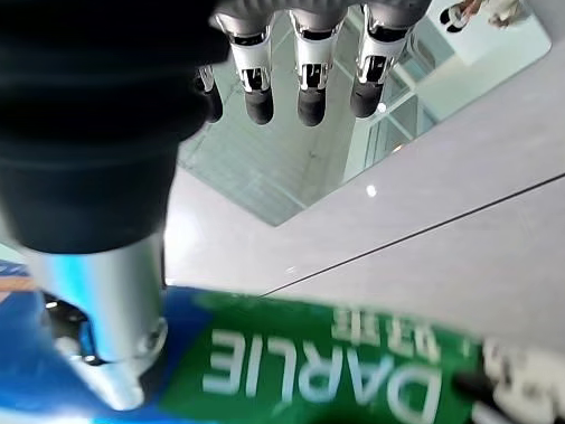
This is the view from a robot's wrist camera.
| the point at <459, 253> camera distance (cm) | 68.1 |
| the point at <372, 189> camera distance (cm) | 67.1 |
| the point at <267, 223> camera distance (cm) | 84.4 |
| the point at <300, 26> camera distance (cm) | 15.1 |
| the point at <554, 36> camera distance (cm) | 42.0 |
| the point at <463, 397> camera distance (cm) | 11.8 |
